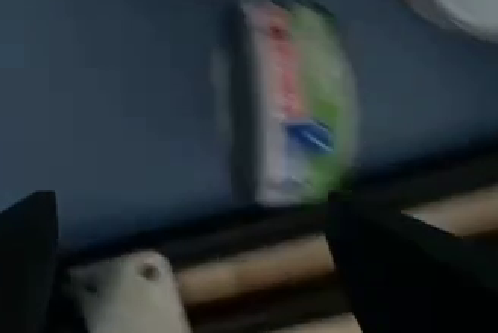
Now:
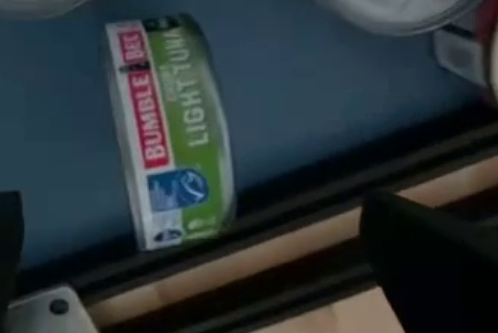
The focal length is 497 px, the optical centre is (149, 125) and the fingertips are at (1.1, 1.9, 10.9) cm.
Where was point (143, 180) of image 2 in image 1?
[274, 125]
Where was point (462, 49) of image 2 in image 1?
out of view
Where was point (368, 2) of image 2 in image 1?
[466, 8]
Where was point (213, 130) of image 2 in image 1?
[340, 89]
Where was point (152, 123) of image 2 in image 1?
[287, 76]
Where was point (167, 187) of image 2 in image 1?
[297, 136]
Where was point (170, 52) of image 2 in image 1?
[304, 22]
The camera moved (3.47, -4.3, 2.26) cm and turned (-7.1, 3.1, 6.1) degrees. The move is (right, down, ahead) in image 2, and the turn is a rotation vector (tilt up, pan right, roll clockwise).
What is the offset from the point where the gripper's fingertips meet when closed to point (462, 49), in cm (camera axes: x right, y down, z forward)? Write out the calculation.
In image 1: out of view, so can't triangulate
Depth ≈ 20.3 cm
Right of the camera ≈ 12.9 cm
Down from the camera ≈ -3.2 cm
From the fingertips = (right, down, depth) − fingertips = (12.9, -3.2, 20.3) − (1.1, 1.9, 10.9) = (11.8, -5.1, 9.4) cm
Between the fingers? no
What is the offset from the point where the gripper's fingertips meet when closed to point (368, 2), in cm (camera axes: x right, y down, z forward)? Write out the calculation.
In image 1: (466, 8)
Lens distortion: small
With the camera's turn undone = (466, 8) rotated by (7.1, -3.1, -6.1) degrees = (424, -87)
Parallax in y = -87 − 2 = -89 px
Pixels from centre = -87 − 125 = -212 px
Depth = (focal length × move down − pixels from centre × move ahead) / parallax = (497 × (-4.3) − (-212) × 2.26) / (-89) = (-2137.1 − (-479.12)) / (-89) = -1657.98 / (-89) = 18.6 cm
Right of the camera = (x − centre x) × depth / focal length = (368 − 149) × 18.6 / 497 = 8.2 cm
Down from the camera = (y − centre y) × depth / focal length = (2 − 125) × 18.6 / 497 = -4.6 cm
From the fingertips = (right, down, depth) − fingertips = (8.2, -4.6, 18.6) − (1.1, 1.9, 10.9) = (7.1, -6.5, 7.7) cm
Between the fingers? no
